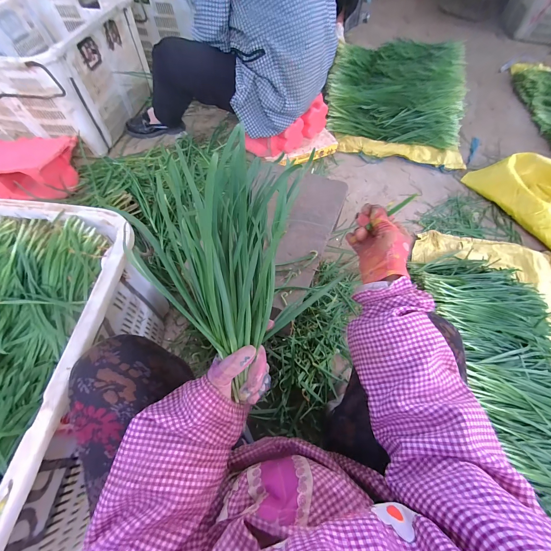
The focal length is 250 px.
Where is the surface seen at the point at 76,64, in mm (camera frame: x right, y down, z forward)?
(-678, -719, 857)

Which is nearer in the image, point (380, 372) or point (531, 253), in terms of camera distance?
point (380, 372)

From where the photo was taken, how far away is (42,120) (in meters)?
0.92

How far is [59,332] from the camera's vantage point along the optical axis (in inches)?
15.89

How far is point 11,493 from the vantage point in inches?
10.99

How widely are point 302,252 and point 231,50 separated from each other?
70.3 cm

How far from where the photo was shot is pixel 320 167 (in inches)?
41.61

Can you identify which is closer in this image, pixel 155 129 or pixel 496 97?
pixel 155 129

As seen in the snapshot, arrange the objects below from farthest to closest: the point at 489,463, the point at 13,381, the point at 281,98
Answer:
the point at 281,98 > the point at 13,381 > the point at 489,463

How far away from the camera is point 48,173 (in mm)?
909

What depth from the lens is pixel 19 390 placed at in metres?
0.36

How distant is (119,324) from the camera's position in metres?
0.48

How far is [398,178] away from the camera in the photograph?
1.04 metres

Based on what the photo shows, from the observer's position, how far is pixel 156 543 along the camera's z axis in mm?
251

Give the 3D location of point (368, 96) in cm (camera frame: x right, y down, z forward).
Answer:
(42.3, -81.3, 113.9)

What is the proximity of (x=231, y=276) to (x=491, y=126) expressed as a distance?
1576mm

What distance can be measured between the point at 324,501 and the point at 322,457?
0.219 feet

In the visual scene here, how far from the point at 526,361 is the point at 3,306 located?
109.7 centimetres

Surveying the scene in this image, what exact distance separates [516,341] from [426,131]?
0.92 metres

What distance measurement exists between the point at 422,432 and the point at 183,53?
1115 millimetres

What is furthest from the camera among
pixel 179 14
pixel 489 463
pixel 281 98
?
pixel 179 14

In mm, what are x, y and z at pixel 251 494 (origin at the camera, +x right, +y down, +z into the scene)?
(-28, 250, 287)

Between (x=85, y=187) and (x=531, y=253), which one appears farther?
(x=85, y=187)
